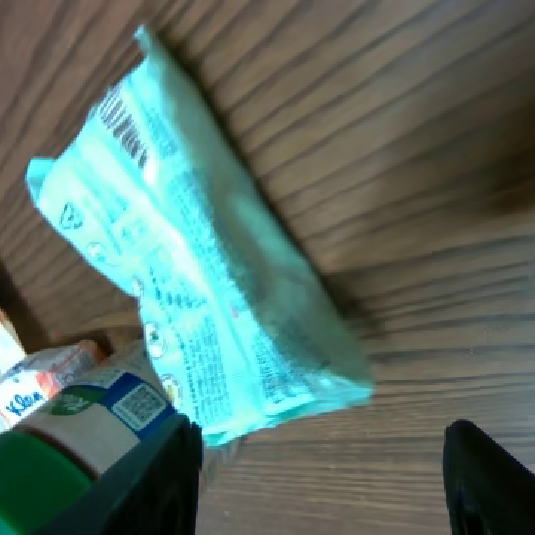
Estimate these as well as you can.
### To swap the packet at (147, 195) and the green lid, which way should someone at the camera slide the packet at (147, 195), left or right?
left

### In a mirror-image copy of this photo, is the packet at (147, 195) to the right or left of the green lid?
left

### Which side, right or left, should the arm veer to avoid clipping the barcode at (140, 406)?
right

### Turn the image upside down: which of the barcode or the green lid would now appear higher?
the green lid

